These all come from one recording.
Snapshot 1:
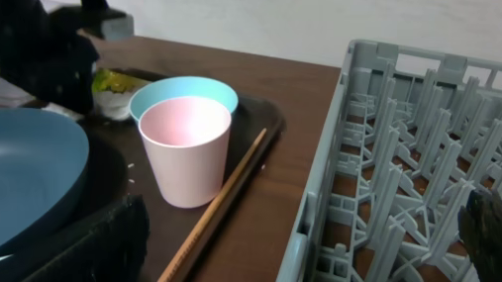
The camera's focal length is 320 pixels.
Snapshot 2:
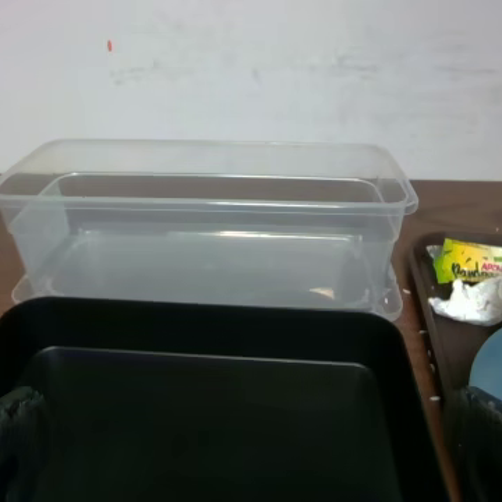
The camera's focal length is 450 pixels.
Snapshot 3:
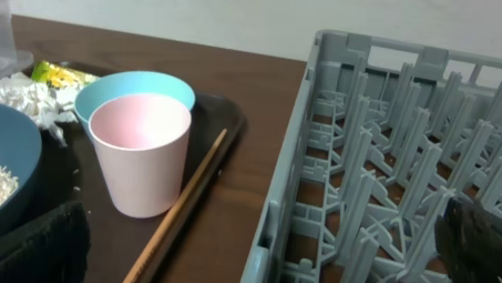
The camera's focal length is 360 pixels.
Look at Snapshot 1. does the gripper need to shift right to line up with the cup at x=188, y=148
nope
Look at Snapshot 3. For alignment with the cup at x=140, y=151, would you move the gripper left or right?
left
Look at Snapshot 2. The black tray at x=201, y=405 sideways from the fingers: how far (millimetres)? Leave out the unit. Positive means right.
-29
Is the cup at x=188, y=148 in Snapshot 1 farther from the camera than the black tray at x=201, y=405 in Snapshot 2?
nope
